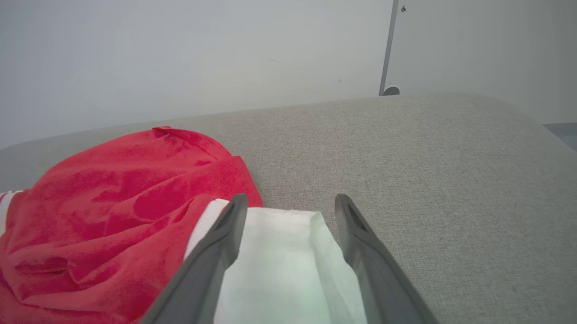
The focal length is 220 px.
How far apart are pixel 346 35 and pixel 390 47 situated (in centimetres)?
13.1

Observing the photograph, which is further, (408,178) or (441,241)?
(408,178)

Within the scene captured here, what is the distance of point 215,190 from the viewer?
0.207 metres

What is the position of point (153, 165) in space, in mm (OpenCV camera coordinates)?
(-139, 5, 232)

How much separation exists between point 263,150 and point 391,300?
0.788 feet

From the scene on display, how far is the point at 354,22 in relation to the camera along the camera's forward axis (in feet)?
1.515

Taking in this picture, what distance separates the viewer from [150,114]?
23.83 inches

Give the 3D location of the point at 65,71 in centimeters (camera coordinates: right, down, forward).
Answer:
(-53.6, -21.5, 51.9)

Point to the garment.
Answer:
[112, 216]

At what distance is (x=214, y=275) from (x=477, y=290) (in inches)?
7.54

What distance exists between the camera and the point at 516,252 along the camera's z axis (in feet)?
0.562

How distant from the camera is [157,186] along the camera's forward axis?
0.198 metres

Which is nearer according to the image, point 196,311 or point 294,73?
point 196,311

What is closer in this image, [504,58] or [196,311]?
[196,311]

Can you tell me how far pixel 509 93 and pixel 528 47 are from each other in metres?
0.113

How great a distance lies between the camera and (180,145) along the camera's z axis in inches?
10.17

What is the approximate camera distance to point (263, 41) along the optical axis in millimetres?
486

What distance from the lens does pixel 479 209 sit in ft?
0.660
